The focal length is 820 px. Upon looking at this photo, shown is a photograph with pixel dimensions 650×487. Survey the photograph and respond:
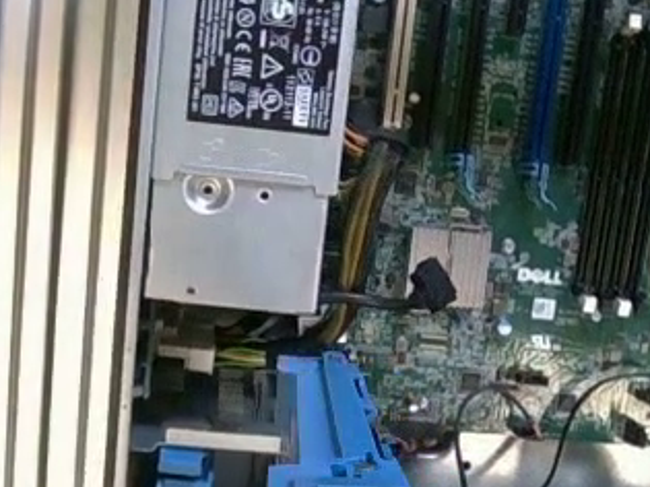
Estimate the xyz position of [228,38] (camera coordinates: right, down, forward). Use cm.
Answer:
(-3.4, -7.0, 28.5)

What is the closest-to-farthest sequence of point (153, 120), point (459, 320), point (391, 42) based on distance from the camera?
point (153, 120) → point (391, 42) → point (459, 320)

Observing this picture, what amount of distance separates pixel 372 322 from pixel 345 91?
0.191 m

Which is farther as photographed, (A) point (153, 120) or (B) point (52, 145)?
(B) point (52, 145)

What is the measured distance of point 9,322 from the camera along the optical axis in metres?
0.449

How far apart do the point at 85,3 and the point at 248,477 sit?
0.902 ft

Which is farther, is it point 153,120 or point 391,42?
point 391,42

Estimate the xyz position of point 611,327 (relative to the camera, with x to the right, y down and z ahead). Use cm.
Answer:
(16.5, 4.9, 47.3)

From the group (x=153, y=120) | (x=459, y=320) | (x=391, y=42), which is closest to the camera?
(x=153, y=120)

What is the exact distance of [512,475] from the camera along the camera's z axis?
484mm

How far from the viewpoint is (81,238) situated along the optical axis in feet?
1.476

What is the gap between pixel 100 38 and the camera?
0.445 m

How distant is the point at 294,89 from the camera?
0.290 m

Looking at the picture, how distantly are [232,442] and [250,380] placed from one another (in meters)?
0.090

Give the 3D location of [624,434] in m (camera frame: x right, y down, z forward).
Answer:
(0.177, 0.113, 0.480)

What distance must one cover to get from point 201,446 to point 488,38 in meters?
0.271

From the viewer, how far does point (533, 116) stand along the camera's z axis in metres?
0.451

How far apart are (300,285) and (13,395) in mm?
243

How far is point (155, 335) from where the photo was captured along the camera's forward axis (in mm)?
321

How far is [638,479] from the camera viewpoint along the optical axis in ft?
1.631

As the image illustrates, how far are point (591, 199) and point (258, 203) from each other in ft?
0.785

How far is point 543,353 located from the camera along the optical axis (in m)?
0.469

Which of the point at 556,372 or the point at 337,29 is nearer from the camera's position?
the point at 337,29
